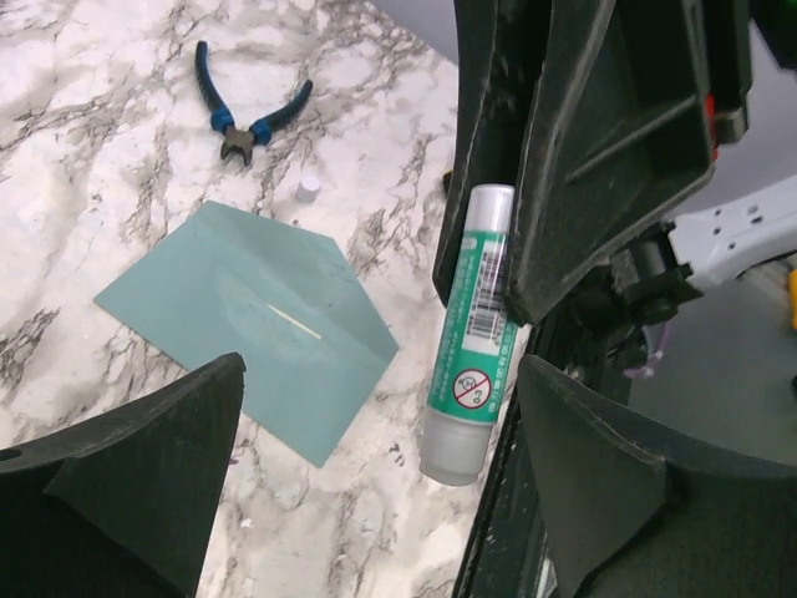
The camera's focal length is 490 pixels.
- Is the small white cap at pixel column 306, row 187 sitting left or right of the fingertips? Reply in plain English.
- Relative to the gripper, the small white cap at pixel column 306, row 187 is on the left.
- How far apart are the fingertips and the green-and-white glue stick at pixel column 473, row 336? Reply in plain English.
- Right now, the green-and-white glue stick at pixel column 473, row 336 is 3.8 cm from the gripper tips.
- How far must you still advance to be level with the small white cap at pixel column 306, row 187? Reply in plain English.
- Moving straight along its axis, the tool tip reaches the level of the small white cap at pixel column 306, row 187 after 31.1 cm.
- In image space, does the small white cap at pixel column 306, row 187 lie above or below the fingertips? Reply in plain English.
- The small white cap at pixel column 306, row 187 appears above the fingertips in the photo.
